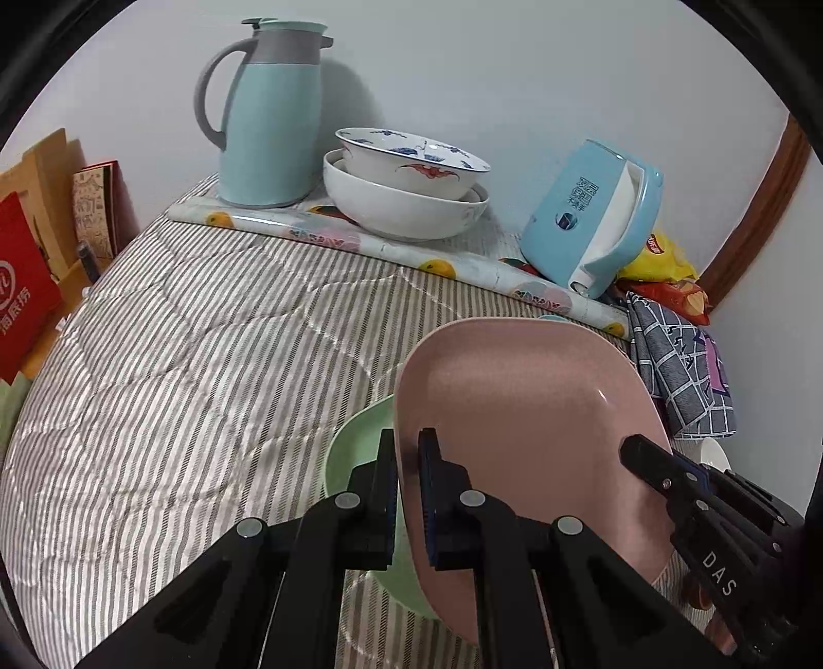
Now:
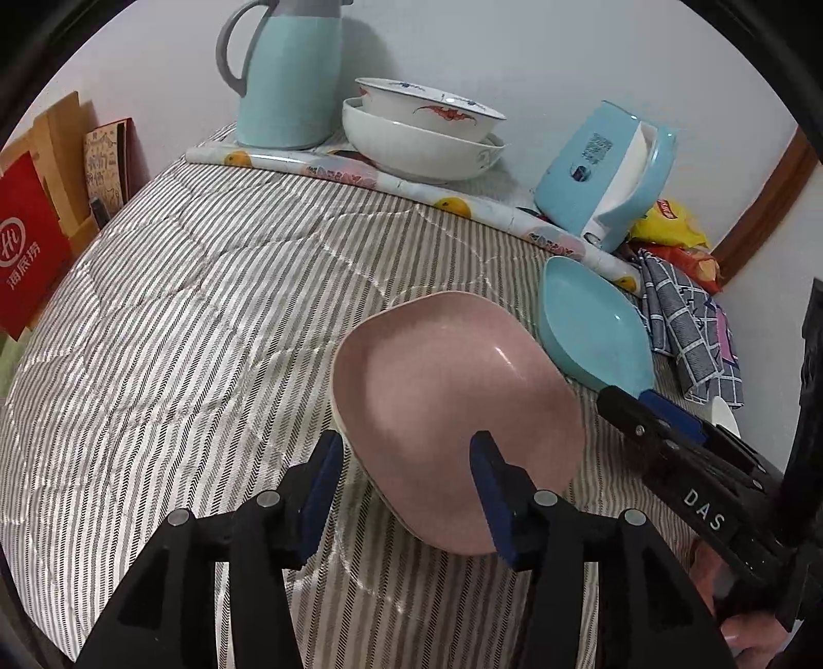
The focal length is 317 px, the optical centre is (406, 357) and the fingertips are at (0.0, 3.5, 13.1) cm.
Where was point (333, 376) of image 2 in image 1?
[326, 462]
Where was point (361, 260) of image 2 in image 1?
[346, 337]
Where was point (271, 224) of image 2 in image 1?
[255, 298]
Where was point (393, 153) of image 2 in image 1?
[376, 216]
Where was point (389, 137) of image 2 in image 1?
[371, 200]
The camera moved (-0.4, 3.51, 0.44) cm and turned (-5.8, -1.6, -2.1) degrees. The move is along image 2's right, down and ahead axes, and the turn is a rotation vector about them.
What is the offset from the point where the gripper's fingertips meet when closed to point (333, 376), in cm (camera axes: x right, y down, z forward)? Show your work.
Same point in image 1: (326, 462)
Lens distortion: too large to triangulate
Depth by eye ~ 14.9 cm
Right of the camera = (x - centre x) * depth / focal length = (333 - 406) * 14.9 / 317 = -3.4 cm
Down from the camera = (y - centre y) * depth / focal length = (376 - 357) * 14.9 / 317 = 0.9 cm
From the fingertips = (right, down, depth) - fingertips = (-3.4, 0.9, 14.9) - (0.0, 3.5, 13.1) = (-3.4, -2.6, 1.8) cm
Between the fingers? no
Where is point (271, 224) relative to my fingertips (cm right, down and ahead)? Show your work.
Same point in image 1: (255, 298)
Lens distortion: too large to triangulate
Depth by eye ~ 24.2 cm
Right of the camera ~ -11.9 cm
Down from the camera ~ -11.7 cm
From the fingertips = (right, down, depth) - fingertips = (-11.9, -11.7, 24.2) - (0.0, 3.5, 13.1) = (-11.9, -15.2, 11.1) cm
Between the fingers? no
